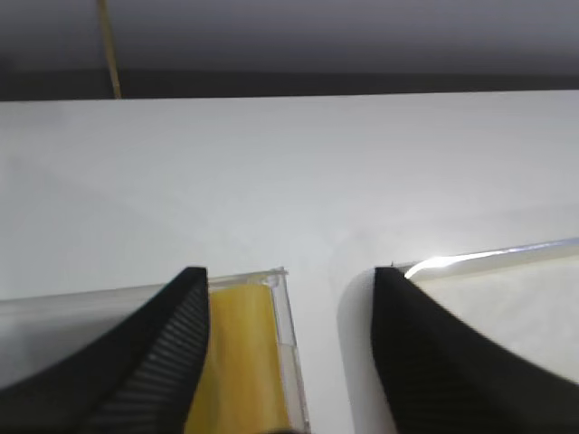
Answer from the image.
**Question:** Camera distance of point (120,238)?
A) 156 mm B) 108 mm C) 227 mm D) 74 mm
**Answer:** C)

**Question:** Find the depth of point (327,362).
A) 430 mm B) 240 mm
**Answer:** B)

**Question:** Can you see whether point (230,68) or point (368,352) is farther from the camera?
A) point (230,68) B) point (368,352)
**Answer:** A)

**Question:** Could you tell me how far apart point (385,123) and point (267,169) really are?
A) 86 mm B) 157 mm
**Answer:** A)

